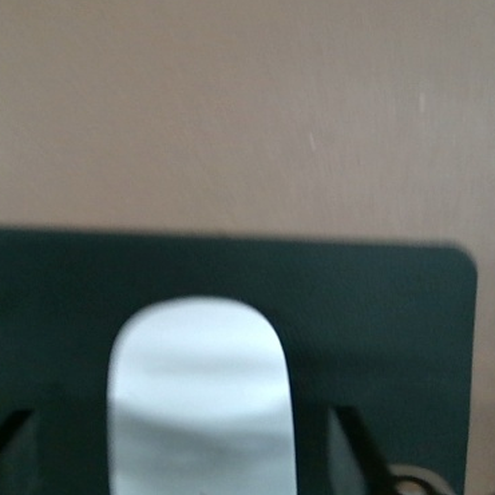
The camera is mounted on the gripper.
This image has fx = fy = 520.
Q1. How far away from the viewer does the white mouse located at (198, 418) sit? (Unit: cm) Format: JSON
A1. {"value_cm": 17.7}

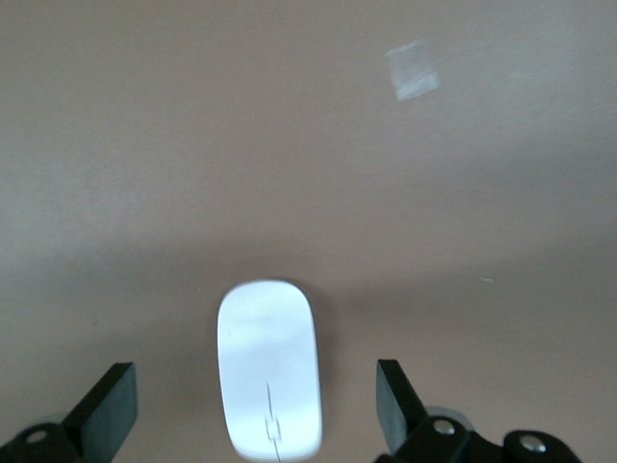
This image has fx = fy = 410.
Q2. How far away from the viewer does the mouse located at (268, 368) sit? (Unit: cm) Format: JSON
A2. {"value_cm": 25.3}

